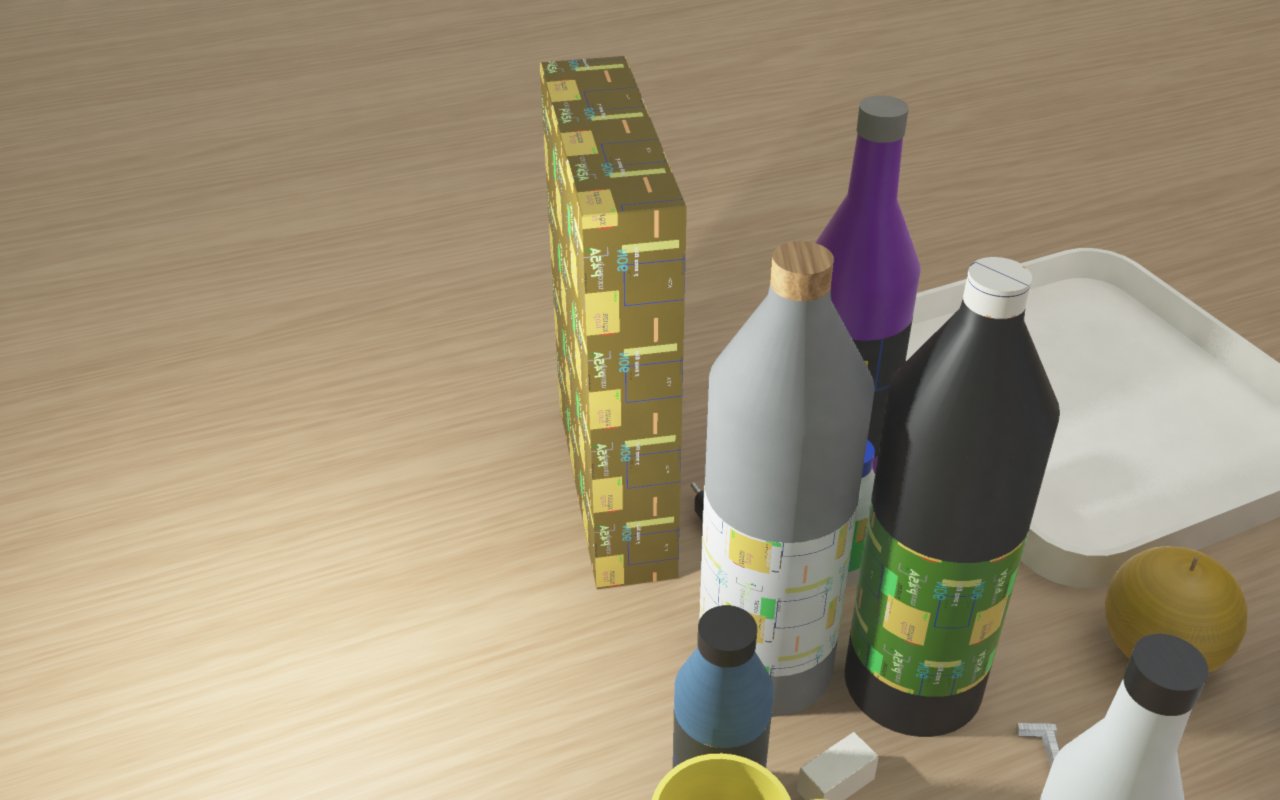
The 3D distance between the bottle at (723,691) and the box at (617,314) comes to 0.22 m.
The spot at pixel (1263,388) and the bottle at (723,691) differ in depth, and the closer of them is the bottle at (723,691).
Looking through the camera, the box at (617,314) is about 0.71 m away.
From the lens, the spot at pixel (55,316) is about 1.11 m away.
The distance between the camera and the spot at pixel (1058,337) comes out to 1.08 m.
